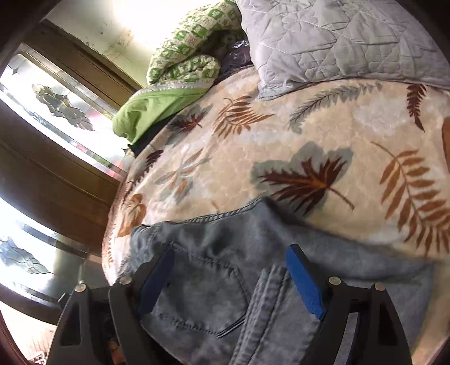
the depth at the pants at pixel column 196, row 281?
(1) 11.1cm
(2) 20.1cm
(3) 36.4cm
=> (2)
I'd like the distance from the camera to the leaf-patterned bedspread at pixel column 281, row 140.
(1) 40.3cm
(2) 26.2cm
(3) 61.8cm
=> (2)
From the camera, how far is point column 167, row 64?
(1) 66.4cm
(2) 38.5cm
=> (2)
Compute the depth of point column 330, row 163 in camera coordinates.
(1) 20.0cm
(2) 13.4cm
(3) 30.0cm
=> (1)
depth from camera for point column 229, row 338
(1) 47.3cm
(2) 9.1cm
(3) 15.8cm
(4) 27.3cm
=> (3)
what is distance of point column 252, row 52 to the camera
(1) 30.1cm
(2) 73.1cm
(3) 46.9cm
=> (1)
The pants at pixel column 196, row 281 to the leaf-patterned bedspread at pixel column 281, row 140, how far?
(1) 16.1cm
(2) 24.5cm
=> (2)
